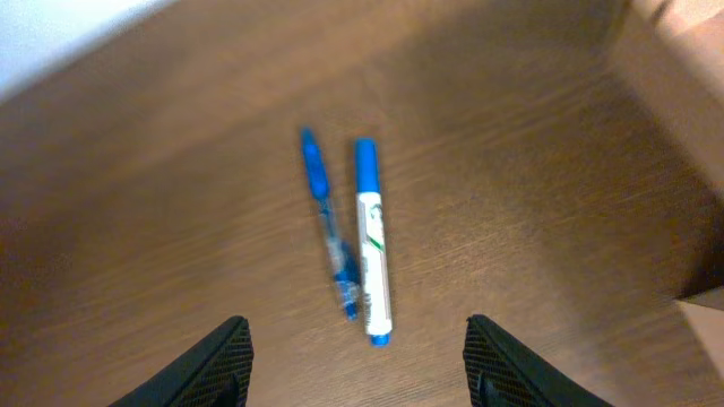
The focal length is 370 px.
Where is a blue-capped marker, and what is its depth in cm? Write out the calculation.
Position in the image: (376, 287)
Edges: (365, 139), (380, 346)
Size in pixels = sqrt((380 - 365)^2 + (346 - 139)^2) = 208 px
Real size ≈ 13.9 cm
Depth = focal length * real size / size in pixels = 370 * 13.9 / 208 = 24.7 cm
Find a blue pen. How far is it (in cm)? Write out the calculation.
Position in the image: (345, 270)
Edges: (307, 128), (356, 315)
Size in pixels = sqrt((356 - 307)^2 + (315 - 128)^2) = 193 px
Real size ≈ 14.0 cm
Depth = focal length * real size / size in pixels = 370 * 14.0 / 193 = 26.8 cm
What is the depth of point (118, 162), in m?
0.327
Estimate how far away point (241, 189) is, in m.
0.291
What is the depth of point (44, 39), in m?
0.343
